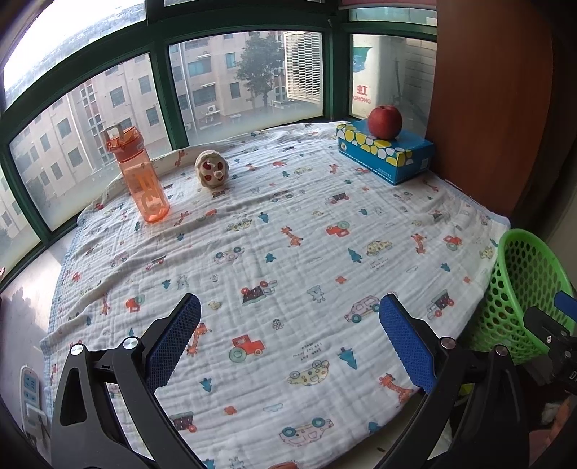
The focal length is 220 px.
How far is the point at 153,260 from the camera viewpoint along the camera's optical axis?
1.167 ft

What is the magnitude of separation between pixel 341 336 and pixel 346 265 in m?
0.112

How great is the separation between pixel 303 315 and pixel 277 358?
6.7cm

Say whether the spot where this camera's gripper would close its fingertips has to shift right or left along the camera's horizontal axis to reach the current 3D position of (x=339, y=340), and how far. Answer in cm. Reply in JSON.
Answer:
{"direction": "right", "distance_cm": 6.0}

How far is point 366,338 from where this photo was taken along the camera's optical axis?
0.784ft

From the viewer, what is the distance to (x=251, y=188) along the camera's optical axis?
0.495m

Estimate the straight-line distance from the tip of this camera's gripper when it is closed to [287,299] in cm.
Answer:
17.2

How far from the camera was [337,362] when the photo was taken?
0.223 m

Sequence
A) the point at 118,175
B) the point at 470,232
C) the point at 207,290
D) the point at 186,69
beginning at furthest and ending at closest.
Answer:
the point at 118,175 → the point at 186,69 → the point at 470,232 → the point at 207,290

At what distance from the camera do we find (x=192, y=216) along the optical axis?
442mm

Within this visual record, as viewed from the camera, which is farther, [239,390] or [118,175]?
[118,175]

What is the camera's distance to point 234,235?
38.9 cm

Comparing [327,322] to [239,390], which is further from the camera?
[327,322]

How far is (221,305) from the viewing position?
291 mm

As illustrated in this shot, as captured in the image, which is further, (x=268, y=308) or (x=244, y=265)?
(x=244, y=265)

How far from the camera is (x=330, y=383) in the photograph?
8.03 inches

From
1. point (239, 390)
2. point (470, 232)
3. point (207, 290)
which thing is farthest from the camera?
point (470, 232)

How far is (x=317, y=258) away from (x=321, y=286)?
2.03 inches

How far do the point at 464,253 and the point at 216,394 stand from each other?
17.20 inches

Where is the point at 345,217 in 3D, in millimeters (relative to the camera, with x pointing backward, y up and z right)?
(-405, 30, 102)

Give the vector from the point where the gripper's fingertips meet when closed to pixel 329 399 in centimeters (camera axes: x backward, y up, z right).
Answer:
(-5.9, -14.7, 4.3)

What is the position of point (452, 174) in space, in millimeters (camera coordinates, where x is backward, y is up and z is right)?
(-449, 151, 416)

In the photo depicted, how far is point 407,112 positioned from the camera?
0.977 m

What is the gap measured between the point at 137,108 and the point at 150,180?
1.042ft

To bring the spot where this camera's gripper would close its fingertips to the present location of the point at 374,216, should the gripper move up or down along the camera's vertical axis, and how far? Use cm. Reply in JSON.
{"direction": "up", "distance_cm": 6.6}

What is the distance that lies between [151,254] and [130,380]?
0.387 meters

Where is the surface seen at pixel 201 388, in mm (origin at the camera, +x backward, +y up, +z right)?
(-204, -186, -106)
